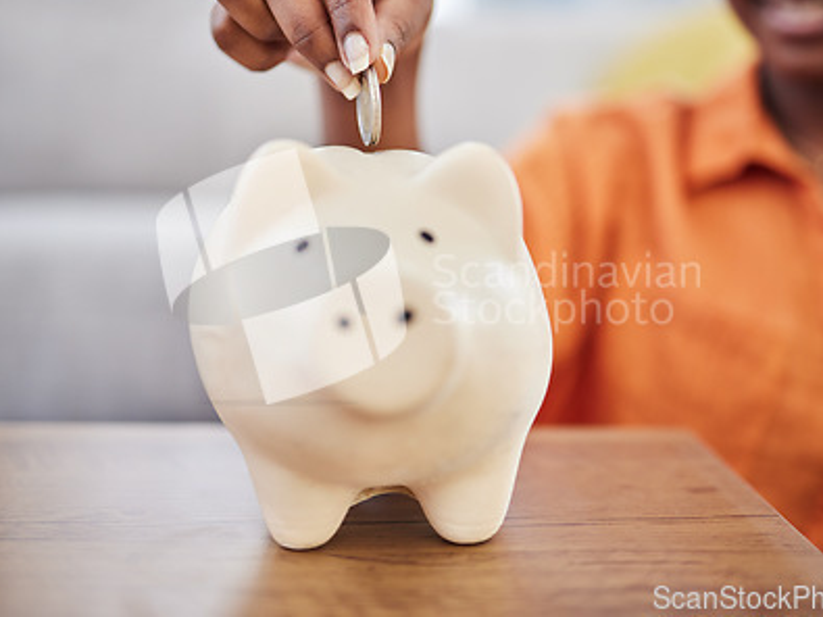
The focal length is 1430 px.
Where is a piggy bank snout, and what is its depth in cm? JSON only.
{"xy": [405, 357], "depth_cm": 43.8}
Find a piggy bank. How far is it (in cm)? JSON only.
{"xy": [373, 334], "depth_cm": 43.5}
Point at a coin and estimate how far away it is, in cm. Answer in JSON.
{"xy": [369, 107], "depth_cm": 48.2}
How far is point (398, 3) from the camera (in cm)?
52.7
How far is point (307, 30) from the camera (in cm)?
48.1
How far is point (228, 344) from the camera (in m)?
0.458
